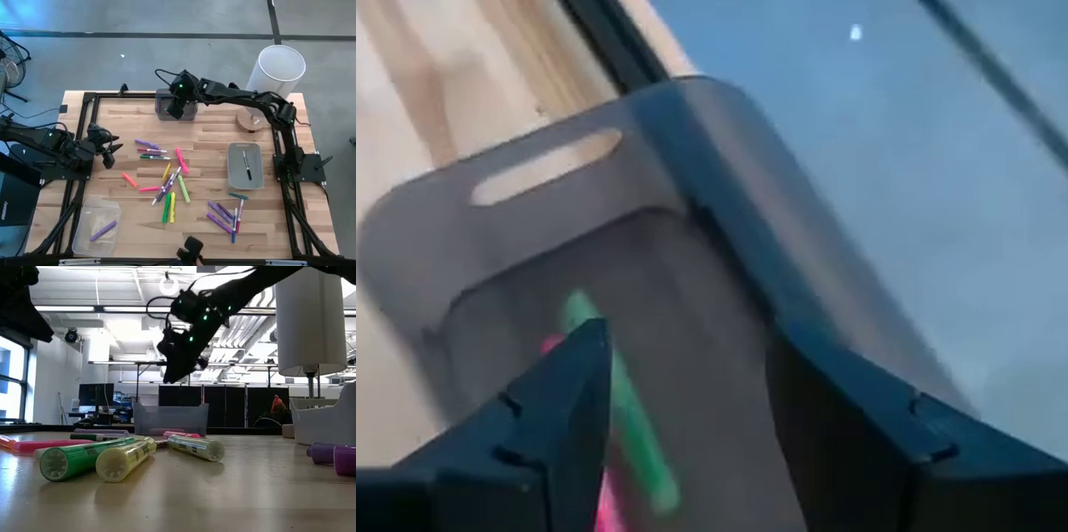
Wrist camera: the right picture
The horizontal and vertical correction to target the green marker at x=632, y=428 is 14 millimeters to the left and 91 millimeters down.
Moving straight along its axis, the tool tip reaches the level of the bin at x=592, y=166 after 175 millimeters.
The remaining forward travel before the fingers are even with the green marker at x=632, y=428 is 91 millimeters.
